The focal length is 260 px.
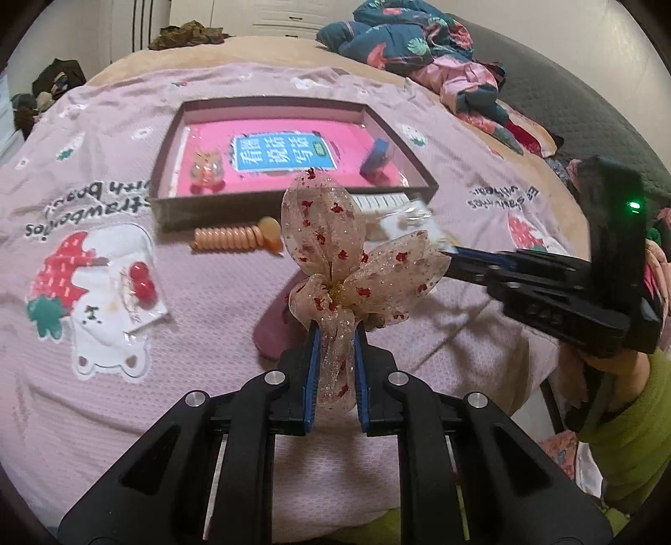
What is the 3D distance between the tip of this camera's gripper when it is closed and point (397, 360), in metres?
0.076

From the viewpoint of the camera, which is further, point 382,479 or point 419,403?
point 382,479

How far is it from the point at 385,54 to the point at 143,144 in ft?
3.615

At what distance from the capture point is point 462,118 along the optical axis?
711 millimetres

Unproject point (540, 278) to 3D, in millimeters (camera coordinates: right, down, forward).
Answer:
(125, 7, 121)

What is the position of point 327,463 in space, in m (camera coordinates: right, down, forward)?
(-0.005, 0.124, 0.129)

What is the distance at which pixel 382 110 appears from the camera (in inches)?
17.95

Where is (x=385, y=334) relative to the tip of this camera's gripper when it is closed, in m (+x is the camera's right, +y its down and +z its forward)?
(0.039, 0.017, 0.061)

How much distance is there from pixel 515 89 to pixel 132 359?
195.8cm

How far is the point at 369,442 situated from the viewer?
143mm

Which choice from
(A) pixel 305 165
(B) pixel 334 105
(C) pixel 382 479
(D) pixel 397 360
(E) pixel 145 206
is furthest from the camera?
(B) pixel 334 105

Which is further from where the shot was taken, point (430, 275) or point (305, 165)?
point (305, 165)

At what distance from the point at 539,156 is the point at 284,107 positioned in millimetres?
1217

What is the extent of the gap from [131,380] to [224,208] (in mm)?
156

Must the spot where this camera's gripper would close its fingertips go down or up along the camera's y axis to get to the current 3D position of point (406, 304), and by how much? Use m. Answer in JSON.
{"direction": "up", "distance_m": 0.018}

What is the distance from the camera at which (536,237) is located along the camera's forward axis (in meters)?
0.342

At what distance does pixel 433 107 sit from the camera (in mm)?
602

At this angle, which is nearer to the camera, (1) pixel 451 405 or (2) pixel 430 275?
(1) pixel 451 405

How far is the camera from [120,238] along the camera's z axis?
0.178 meters

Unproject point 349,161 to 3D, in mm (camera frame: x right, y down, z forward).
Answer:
(19, -140, 322)

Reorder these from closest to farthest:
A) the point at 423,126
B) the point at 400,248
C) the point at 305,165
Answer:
1. the point at 400,248
2. the point at 305,165
3. the point at 423,126

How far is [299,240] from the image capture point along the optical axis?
0.115m

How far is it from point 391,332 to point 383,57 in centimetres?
120.6

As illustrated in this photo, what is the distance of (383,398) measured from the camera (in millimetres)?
71

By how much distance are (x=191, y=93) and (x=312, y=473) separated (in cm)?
55.5

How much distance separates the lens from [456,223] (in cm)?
30.1

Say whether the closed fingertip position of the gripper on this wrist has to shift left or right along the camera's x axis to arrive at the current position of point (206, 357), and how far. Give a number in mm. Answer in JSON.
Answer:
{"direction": "left", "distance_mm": 85}
